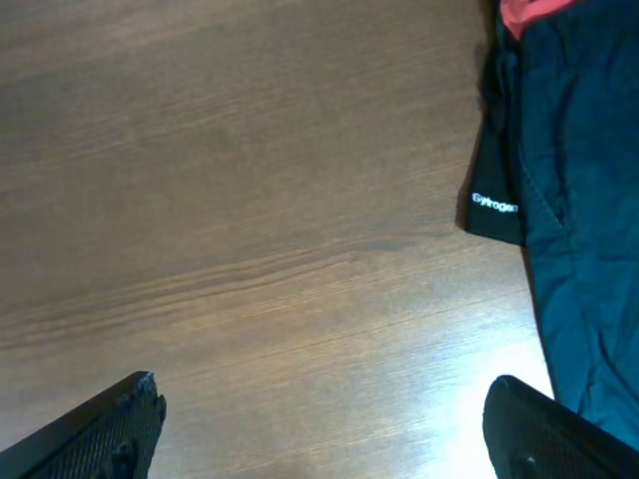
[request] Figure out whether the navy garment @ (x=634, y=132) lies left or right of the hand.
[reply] Right.
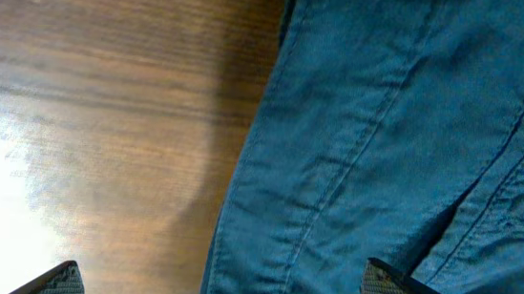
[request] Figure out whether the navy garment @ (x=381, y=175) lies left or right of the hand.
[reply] Right.
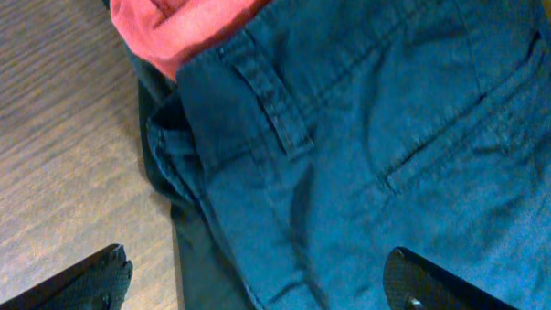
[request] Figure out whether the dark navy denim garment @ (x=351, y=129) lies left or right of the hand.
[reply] Right.
